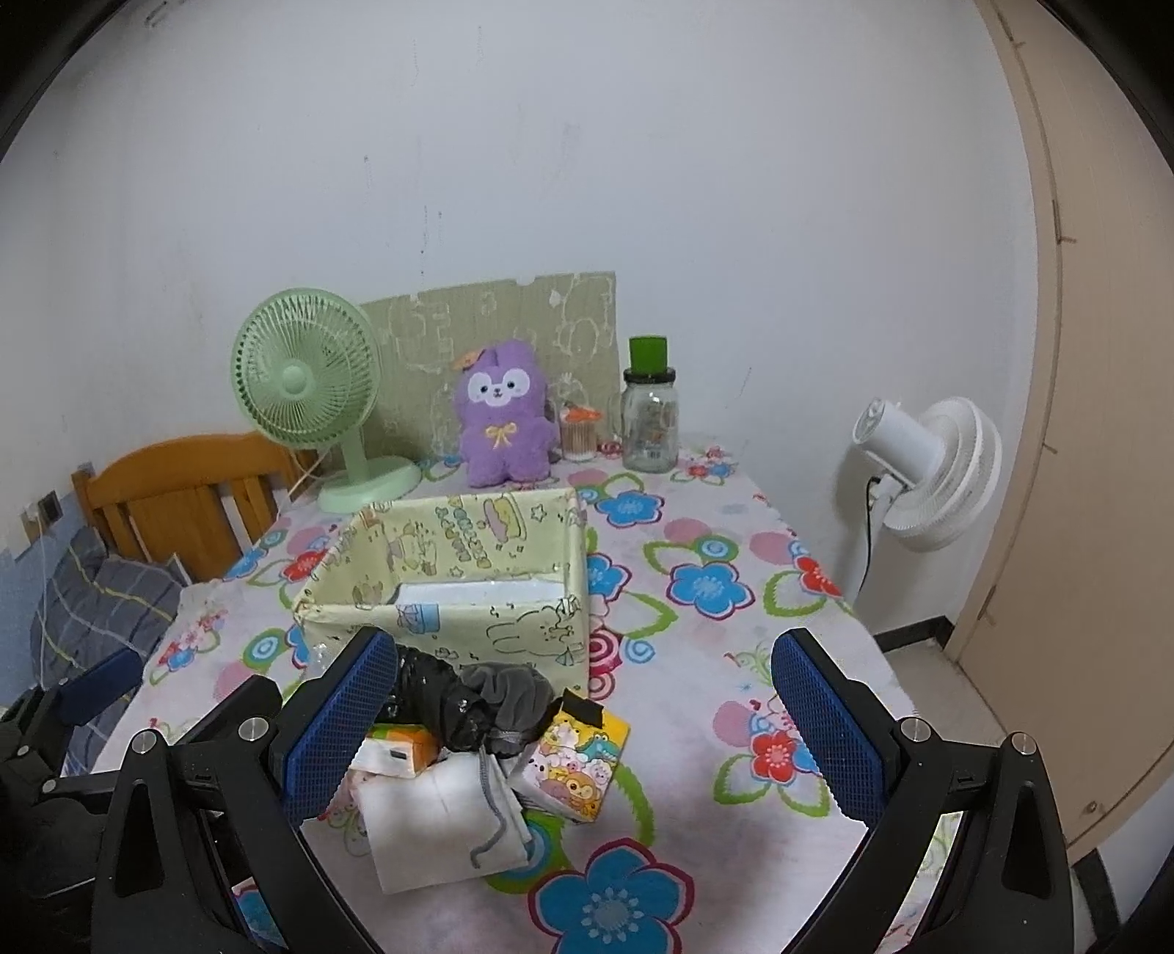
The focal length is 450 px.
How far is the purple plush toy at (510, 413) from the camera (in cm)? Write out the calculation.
True size ≈ 12.3 cm
Edges: (461, 425), (545, 405)
Apparent size = √((545 − 461)² + (425 − 405)²) = 86 px
Distance from the camera = focal length × true size ÷ apparent size = 450 × 12.3 ÷ 86 = 64.4 cm
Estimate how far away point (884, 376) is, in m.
0.716
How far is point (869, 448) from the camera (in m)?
0.631
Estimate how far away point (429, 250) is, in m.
0.598
